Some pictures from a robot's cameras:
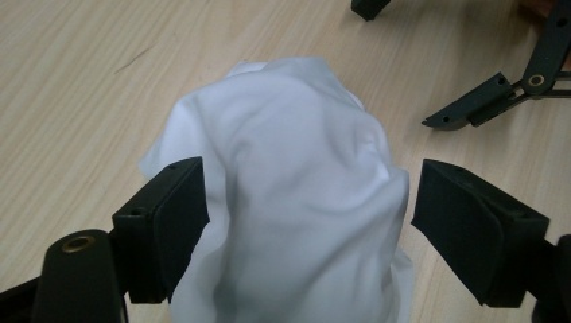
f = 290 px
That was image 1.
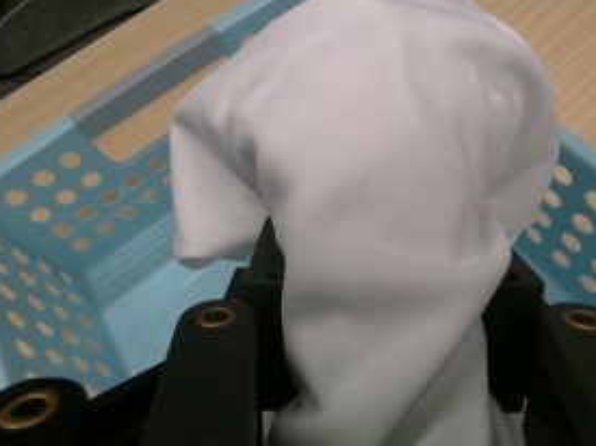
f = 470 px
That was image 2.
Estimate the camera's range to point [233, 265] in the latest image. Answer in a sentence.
That's 26.1 cm.
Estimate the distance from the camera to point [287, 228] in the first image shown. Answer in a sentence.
It's 9.7 cm away.
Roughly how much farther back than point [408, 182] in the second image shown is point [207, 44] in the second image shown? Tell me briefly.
16.6 cm.
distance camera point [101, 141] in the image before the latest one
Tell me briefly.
17.9 cm from the camera.
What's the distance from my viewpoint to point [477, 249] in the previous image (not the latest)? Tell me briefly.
7.2 cm or so.
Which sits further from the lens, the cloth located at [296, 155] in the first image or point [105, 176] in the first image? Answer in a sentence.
Point [105, 176] in the first image is deeper.
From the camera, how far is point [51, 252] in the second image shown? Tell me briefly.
About 25.7 cm from the camera.
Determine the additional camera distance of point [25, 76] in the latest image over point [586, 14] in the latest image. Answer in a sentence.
I'd say 131.2 cm.
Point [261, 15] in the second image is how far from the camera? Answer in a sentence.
Point [261, 15] in the second image sits about 23.6 cm away.
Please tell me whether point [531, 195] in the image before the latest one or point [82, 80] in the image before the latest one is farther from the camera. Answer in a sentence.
Point [82, 80] in the image before the latest one is farther.
